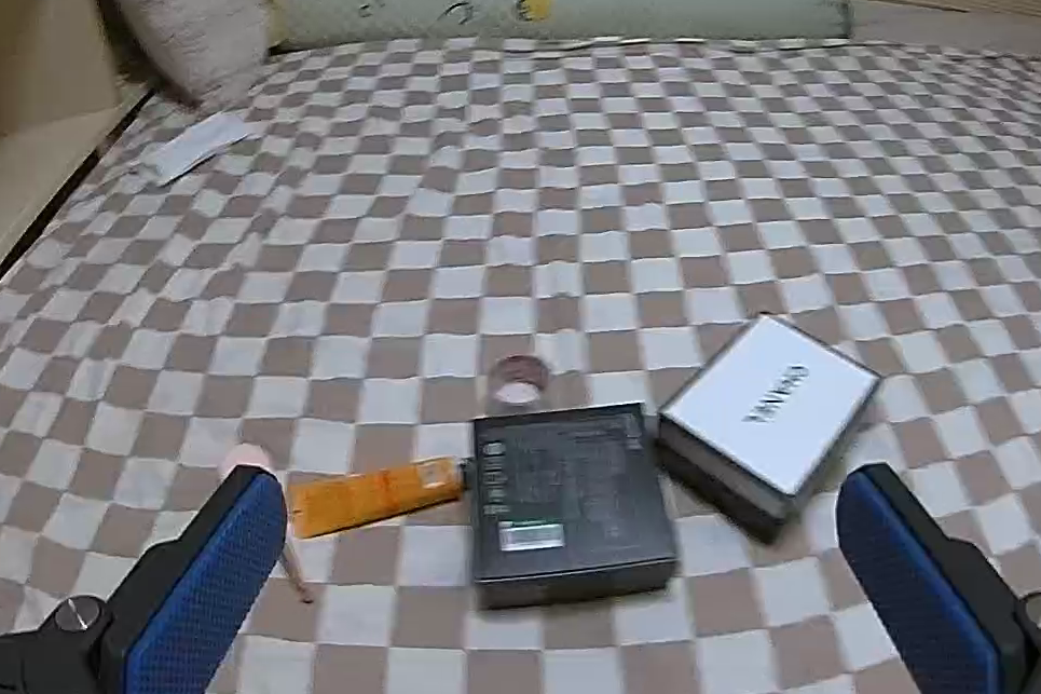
If the robot picked up the small tape roll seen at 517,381, which way would it have to carry it in the image to reach the black box seen at 571,518, down or up?
=> Down.
is a 5.1 cm opening between the fingers too small for the black box seen at 571,518? Answer yes or no.
=> Yes.
